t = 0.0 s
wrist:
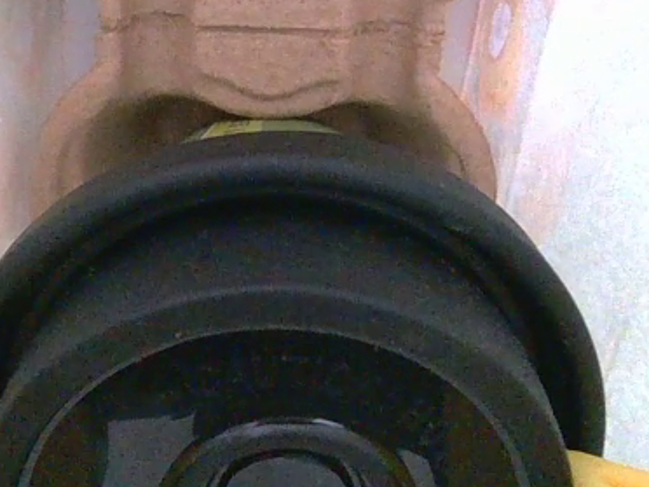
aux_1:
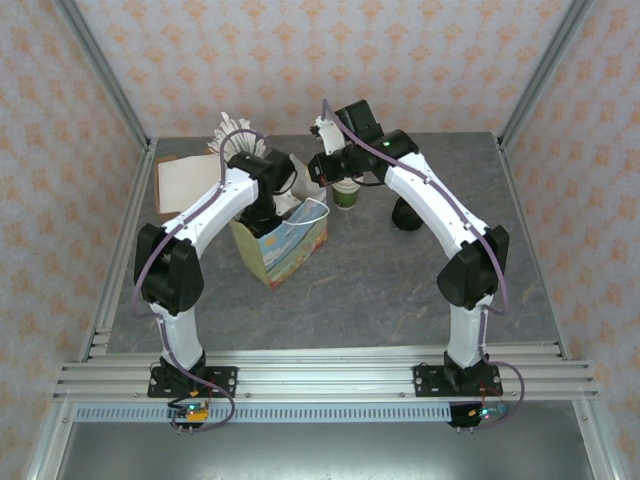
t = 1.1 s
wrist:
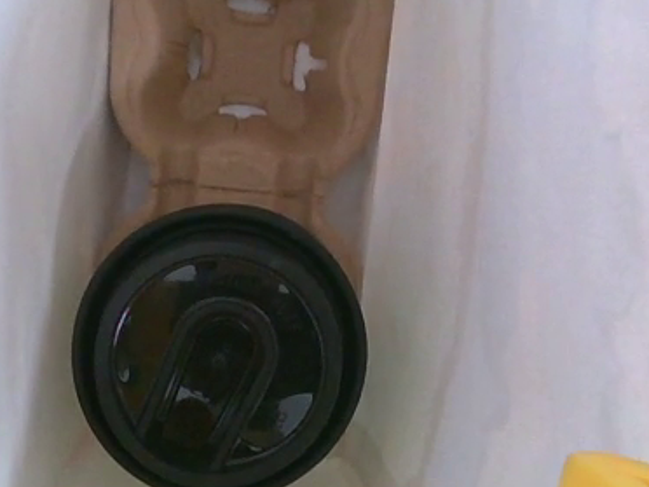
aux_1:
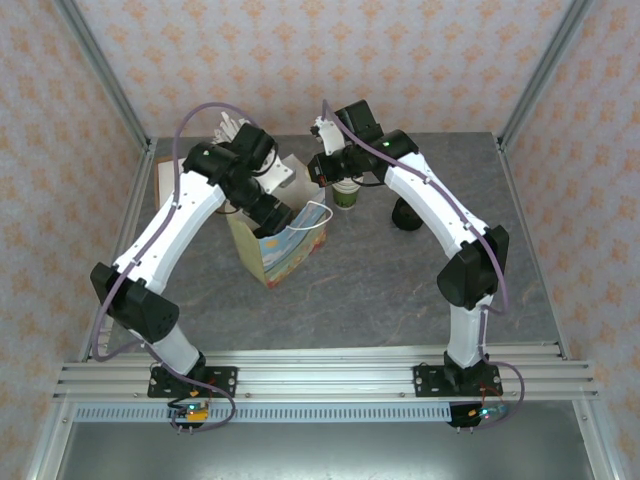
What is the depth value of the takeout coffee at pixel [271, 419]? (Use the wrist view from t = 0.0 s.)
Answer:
7 cm
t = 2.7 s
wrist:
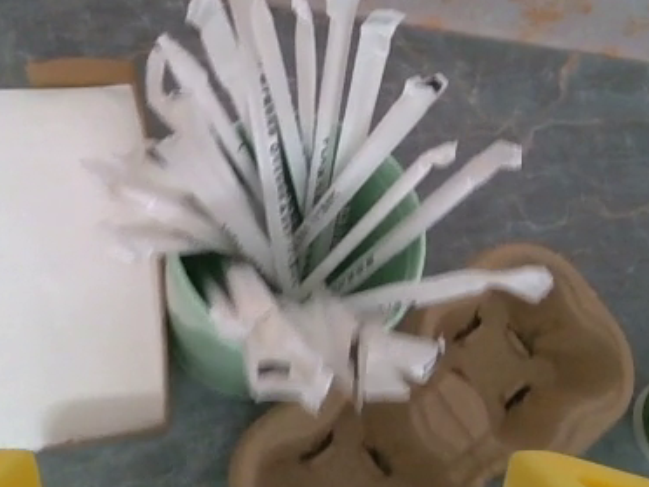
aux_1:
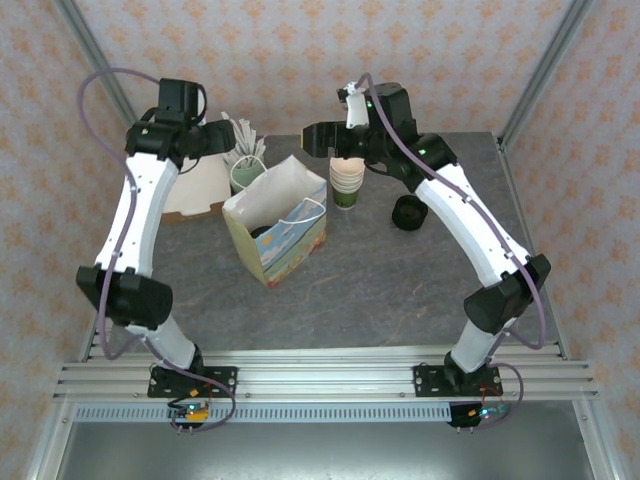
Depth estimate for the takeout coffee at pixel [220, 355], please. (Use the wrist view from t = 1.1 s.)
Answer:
19 cm
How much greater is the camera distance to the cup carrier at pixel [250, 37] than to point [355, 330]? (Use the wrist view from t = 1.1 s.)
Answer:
10 cm
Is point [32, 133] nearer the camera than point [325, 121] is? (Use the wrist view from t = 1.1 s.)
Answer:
yes
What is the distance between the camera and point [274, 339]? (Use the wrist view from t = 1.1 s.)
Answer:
19 cm
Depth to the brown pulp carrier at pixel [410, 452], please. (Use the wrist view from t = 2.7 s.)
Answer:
34 cm
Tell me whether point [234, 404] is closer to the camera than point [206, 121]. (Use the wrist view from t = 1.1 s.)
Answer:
yes
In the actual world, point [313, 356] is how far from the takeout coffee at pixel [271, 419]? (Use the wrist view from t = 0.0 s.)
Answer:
1 cm
